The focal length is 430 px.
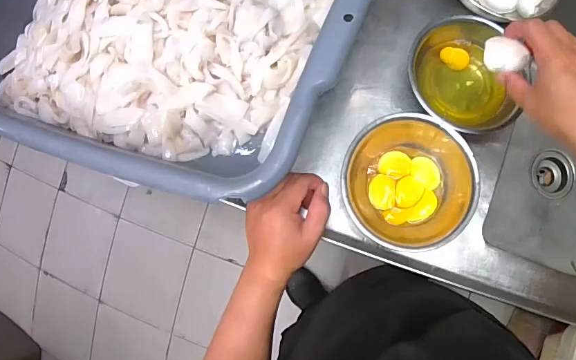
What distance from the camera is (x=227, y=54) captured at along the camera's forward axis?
0.462m

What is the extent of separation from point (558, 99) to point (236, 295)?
1.237ft

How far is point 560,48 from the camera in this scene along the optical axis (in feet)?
0.968

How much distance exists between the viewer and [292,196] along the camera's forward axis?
437 mm

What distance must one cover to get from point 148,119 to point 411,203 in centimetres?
32.5

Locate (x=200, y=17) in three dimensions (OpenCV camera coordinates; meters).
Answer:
(-0.108, -0.180, 0.449)

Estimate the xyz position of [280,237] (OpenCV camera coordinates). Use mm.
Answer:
(-8, 59, 439)

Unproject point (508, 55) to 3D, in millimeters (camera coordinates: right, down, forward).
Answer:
(203, -126, 355)

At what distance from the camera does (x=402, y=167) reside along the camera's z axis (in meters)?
0.498

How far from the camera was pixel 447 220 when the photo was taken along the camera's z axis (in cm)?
47.6

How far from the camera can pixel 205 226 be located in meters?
1.446

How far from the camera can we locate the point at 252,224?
461mm

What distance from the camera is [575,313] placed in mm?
454

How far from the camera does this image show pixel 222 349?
16.65 inches
